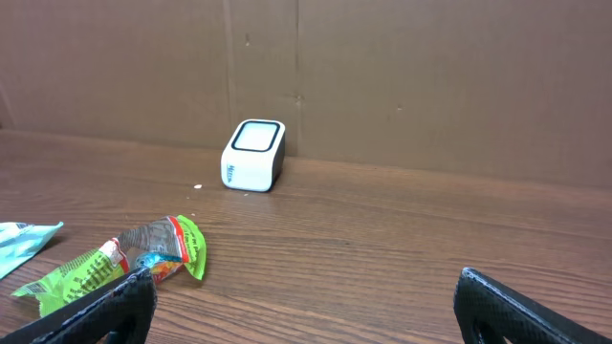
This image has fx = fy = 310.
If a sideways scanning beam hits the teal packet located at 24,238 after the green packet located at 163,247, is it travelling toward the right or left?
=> left
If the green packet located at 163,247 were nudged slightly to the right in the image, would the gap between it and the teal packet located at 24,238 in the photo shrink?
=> no
